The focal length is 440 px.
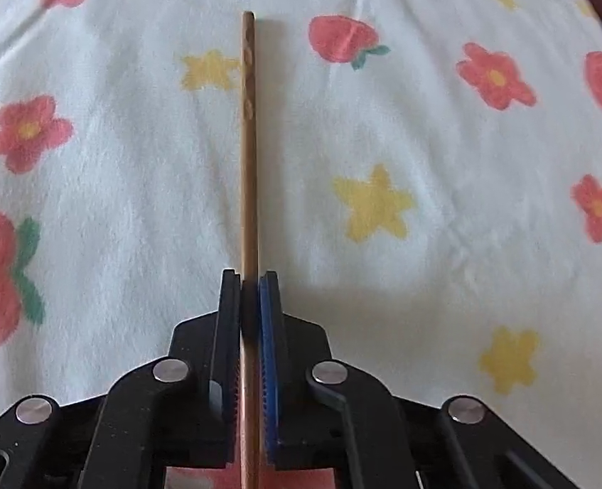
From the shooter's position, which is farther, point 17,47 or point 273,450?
point 17,47

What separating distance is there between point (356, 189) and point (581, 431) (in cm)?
13.1

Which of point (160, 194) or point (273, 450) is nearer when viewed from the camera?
point (273, 450)

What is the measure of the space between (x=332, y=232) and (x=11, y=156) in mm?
121

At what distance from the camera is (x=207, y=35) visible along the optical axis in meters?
0.171

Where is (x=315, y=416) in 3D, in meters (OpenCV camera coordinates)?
(0.003, 0.032, 0.078)

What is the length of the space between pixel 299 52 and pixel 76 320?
13.8cm

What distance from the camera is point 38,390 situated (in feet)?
0.362

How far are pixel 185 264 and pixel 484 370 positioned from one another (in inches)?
4.14

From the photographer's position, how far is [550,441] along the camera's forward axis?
129 millimetres

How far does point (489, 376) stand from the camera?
0.135m

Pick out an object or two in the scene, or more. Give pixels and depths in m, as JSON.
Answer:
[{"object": "dark brown chopstick", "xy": [247, 140], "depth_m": 0.152}]

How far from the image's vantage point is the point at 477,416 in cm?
7.1

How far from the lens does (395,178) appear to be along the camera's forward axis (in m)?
0.157

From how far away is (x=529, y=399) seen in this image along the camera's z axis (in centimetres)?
13.4

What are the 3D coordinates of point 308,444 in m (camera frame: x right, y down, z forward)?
(0.002, 0.035, 0.072)

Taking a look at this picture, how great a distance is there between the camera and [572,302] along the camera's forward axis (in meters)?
0.150

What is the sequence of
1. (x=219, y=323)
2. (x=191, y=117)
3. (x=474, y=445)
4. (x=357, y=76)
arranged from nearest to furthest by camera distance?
(x=474, y=445) < (x=219, y=323) < (x=191, y=117) < (x=357, y=76)
